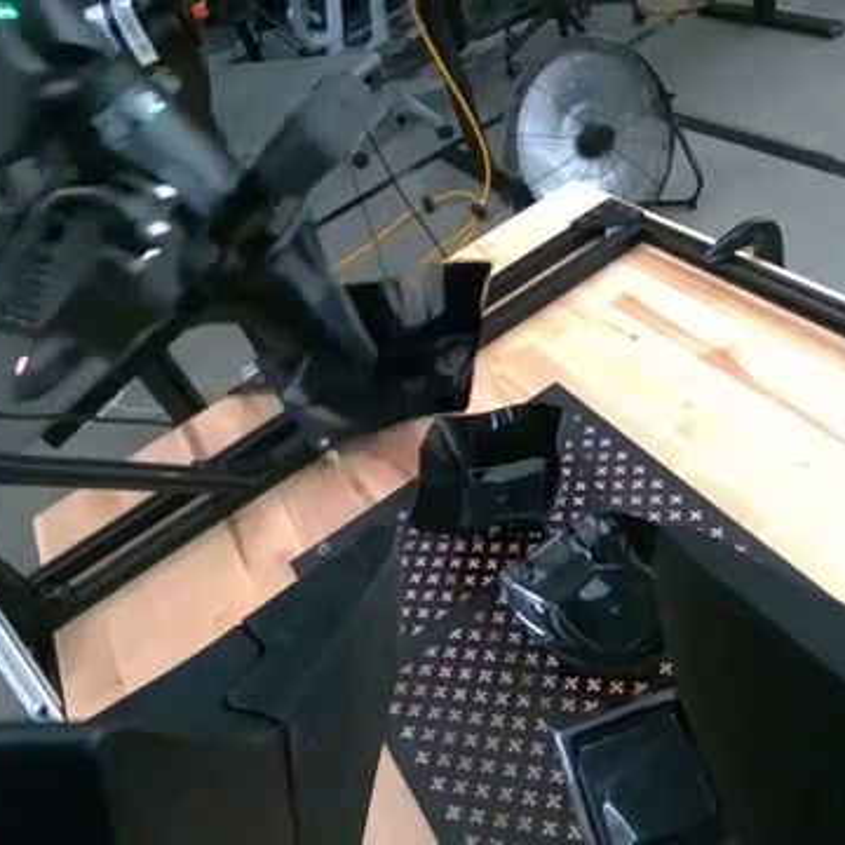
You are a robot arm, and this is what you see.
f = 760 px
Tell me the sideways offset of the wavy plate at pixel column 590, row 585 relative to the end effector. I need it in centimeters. My estimate is 5.1 centimeters to the right.
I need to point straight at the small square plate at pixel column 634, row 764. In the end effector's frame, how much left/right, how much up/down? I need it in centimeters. It's 6.1 centimeters to the right and 19.3 centimeters down.
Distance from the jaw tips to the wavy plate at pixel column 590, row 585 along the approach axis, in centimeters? I'd say 22.8 centimeters.
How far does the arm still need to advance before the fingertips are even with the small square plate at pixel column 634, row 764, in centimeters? Roughly 15.4 centimeters ahead of the tips.
